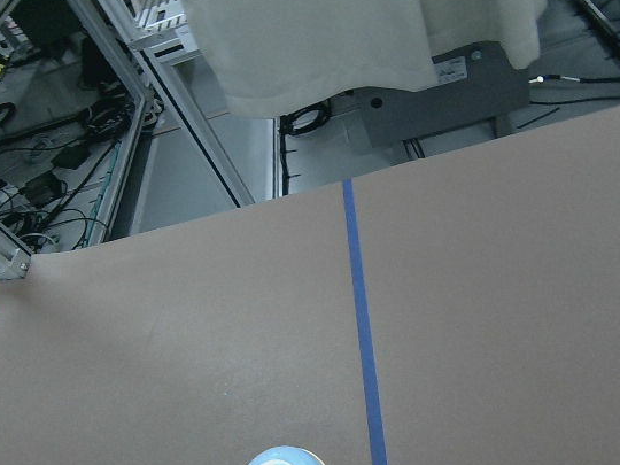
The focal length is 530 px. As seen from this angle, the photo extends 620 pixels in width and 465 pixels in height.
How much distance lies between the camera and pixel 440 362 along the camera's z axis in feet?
1.273

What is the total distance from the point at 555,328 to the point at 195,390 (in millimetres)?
285

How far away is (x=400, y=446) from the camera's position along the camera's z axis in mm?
357

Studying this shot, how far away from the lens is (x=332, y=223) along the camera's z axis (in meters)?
0.518

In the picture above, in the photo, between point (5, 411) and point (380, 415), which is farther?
point (5, 411)

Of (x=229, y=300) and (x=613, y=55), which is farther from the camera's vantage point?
(x=613, y=55)

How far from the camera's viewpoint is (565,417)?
0.335m

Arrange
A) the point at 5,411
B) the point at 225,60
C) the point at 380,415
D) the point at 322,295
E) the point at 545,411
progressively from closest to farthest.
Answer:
the point at 545,411, the point at 380,415, the point at 322,295, the point at 5,411, the point at 225,60

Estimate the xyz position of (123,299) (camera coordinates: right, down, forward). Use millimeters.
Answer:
(-191, 68, 546)

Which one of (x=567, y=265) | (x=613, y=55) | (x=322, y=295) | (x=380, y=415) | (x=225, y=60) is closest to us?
(x=380, y=415)

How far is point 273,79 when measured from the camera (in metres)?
1.069

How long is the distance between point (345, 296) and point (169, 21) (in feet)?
2.644

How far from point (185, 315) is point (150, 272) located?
82mm

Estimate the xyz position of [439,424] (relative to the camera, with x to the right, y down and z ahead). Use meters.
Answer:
(0.088, 0.130, 0.359)

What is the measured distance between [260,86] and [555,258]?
791 millimetres

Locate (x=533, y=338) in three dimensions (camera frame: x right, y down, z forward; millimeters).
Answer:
(159, 75, 377)

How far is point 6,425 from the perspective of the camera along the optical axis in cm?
48.9

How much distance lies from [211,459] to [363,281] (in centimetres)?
18.6

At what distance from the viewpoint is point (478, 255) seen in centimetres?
43.8

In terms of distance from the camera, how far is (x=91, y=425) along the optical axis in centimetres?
45.6

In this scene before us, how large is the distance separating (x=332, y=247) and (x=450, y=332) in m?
0.143

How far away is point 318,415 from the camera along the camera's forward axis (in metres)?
0.392

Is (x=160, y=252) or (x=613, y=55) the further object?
(x=613, y=55)
